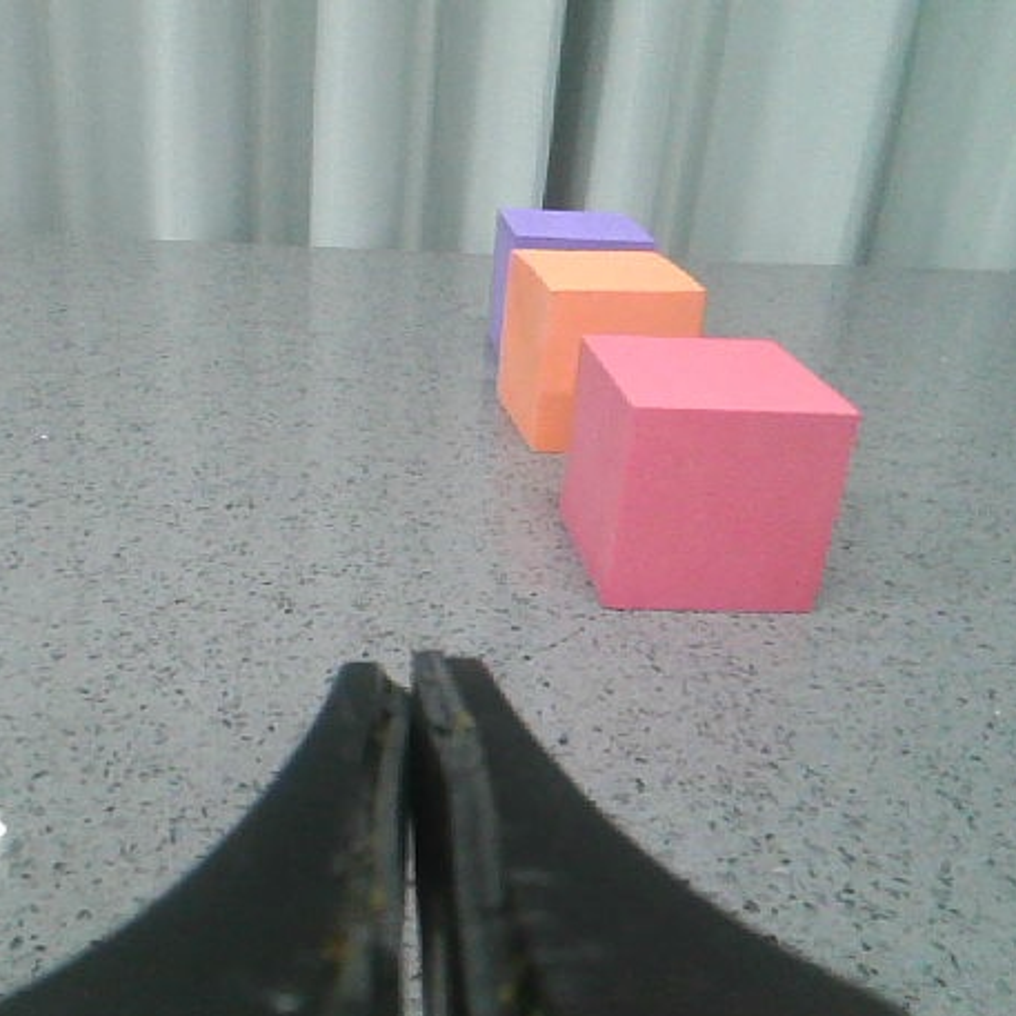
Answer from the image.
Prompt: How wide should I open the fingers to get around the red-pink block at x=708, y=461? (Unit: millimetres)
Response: About 80 millimeters across.

